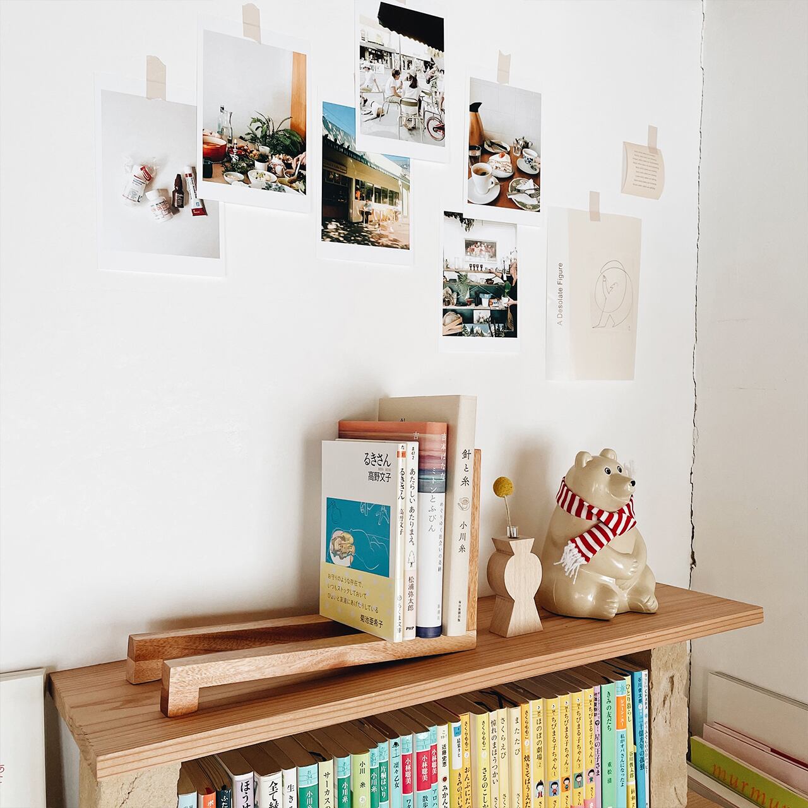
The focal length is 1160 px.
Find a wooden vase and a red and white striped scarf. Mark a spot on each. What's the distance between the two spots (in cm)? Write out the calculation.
Wooden vase: at (514, 586), depth ≈ 98.0 cm
Red and white striped scarf: at (594, 533), depth ≈ 102.5 cm
Difference across the image ≈ 8.6 cm
Depth difference = 102.5 − 98.0 = 4.5 cm
Distance = √(difference across the image² + depth difference²) = √(8.6² + 4.5²) = 9.7 cm
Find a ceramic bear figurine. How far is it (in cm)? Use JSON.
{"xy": [596, 545], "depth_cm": 102.4}
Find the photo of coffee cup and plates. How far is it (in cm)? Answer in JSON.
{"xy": [504, 149], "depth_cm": 111.3}
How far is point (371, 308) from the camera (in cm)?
103.9
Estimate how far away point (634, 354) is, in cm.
121.6
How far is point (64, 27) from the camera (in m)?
0.903
